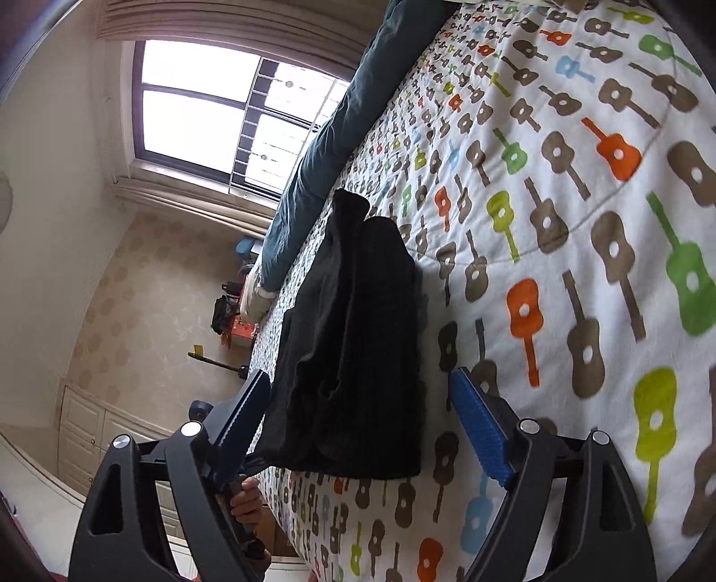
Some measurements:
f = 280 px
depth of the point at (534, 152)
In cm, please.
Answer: 11.5
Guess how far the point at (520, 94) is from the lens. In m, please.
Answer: 0.128
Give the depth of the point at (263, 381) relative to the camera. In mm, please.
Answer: 104
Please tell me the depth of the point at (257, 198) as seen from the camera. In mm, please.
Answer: 2117
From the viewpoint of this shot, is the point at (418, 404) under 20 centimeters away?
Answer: Yes.
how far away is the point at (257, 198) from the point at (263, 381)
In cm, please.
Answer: 237.3
